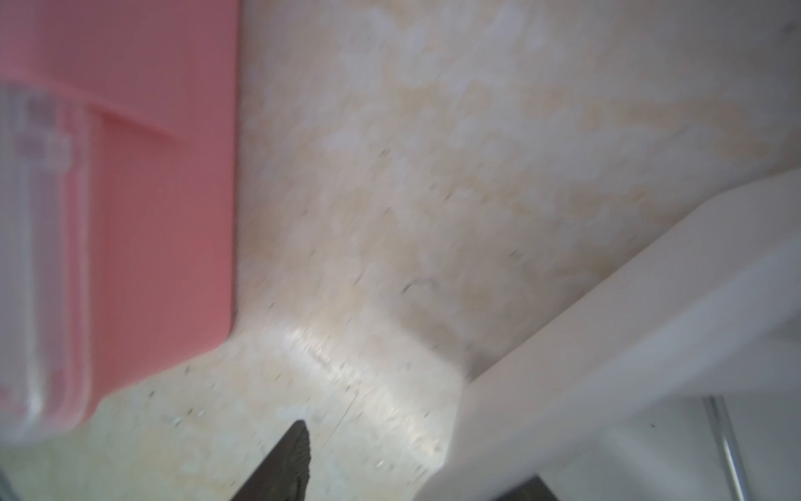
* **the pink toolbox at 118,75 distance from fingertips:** 15 cm
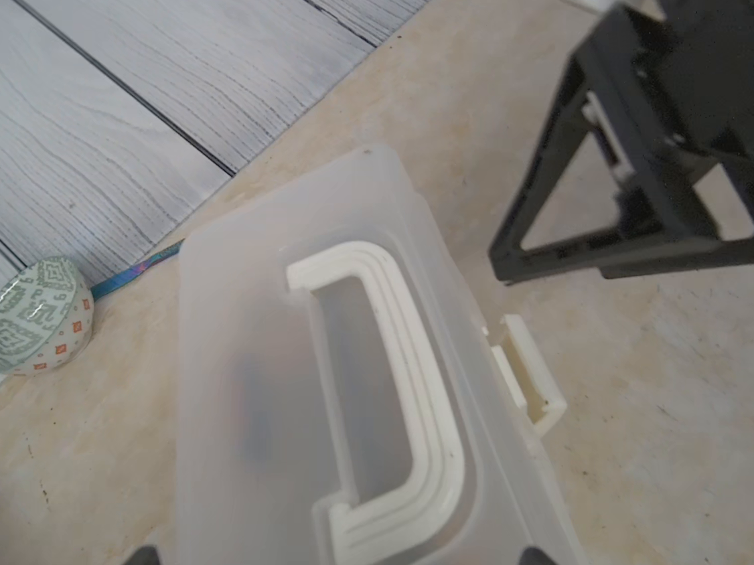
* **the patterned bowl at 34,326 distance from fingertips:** 40 cm
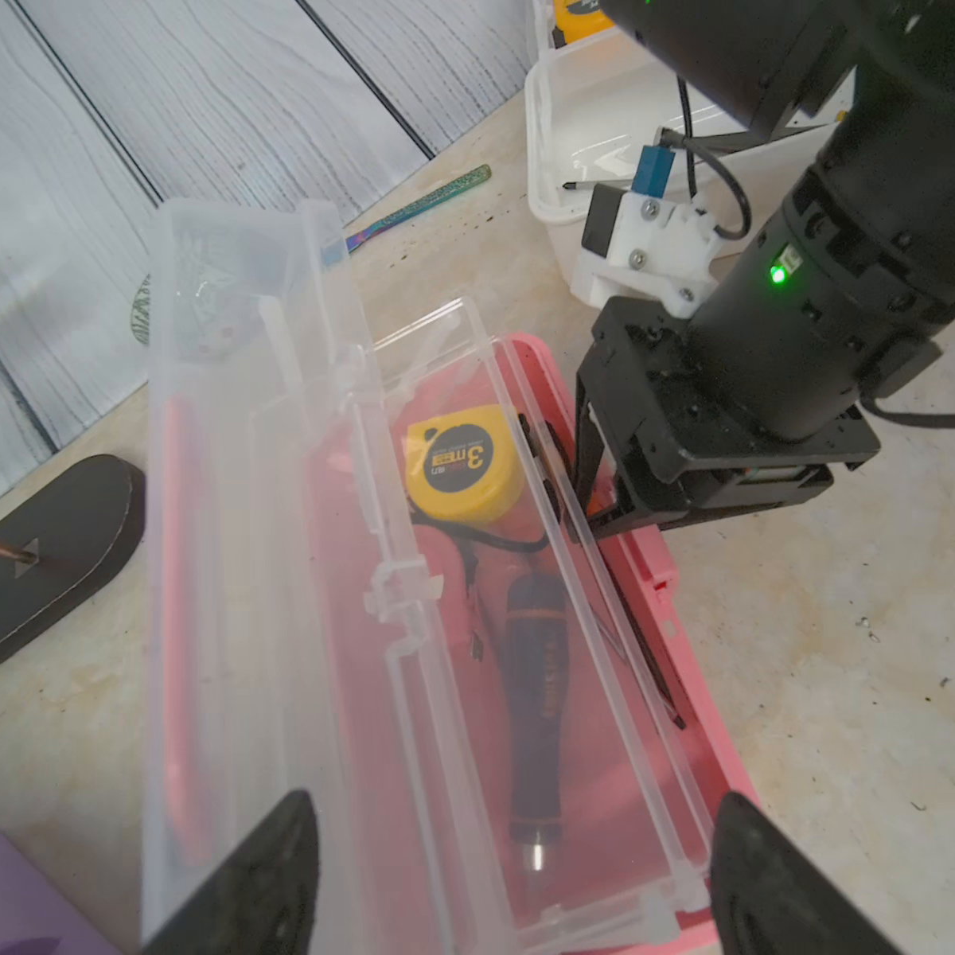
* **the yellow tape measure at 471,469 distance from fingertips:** 16 cm
